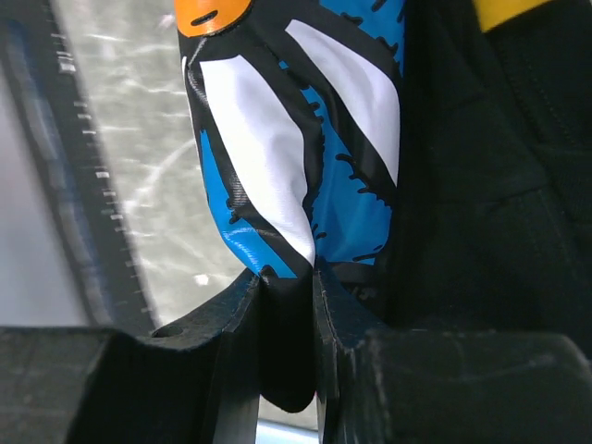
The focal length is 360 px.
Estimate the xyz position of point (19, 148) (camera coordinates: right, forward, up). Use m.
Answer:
(-0.298, 0.378, 0.075)

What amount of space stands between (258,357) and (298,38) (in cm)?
10.3

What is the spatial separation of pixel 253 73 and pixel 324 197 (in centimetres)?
4.7

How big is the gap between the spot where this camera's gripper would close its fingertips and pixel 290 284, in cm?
3.1

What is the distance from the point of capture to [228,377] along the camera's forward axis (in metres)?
0.07

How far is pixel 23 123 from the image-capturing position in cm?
36.4

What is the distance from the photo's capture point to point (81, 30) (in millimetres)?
292

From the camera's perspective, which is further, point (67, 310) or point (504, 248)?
point (67, 310)

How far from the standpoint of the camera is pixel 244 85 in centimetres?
11.6

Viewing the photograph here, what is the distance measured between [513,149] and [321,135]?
0.08 m

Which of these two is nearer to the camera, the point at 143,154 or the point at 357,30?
the point at 357,30

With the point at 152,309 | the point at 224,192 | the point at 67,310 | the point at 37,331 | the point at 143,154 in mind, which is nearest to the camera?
the point at 37,331

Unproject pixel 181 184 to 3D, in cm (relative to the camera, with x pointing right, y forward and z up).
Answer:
(-8.7, 26.1, 2.6)

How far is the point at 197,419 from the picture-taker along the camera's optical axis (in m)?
0.06

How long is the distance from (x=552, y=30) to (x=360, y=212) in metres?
0.10

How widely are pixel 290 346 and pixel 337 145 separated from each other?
0.07m

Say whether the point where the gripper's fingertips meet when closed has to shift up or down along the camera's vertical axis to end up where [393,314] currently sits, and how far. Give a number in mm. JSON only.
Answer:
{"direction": "down", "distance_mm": 30}

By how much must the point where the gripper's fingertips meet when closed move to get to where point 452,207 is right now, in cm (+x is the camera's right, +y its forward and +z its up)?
(7.3, 1.6, 2.4)

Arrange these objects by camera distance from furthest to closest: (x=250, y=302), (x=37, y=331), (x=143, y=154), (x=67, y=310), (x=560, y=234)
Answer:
(x=67, y=310) → (x=143, y=154) → (x=560, y=234) → (x=250, y=302) → (x=37, y=331)

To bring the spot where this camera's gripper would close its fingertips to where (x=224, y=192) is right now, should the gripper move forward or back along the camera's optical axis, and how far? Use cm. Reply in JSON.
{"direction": "back", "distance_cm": 2.8}

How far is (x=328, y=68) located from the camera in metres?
0.12

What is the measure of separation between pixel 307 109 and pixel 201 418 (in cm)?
9.2

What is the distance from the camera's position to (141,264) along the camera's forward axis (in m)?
0.30

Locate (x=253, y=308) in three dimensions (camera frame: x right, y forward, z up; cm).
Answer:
(-1.4, 10.2, -2.5)

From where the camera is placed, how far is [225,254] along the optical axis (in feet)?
0.82

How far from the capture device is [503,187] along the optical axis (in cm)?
15.2

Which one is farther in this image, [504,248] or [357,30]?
[504,248]
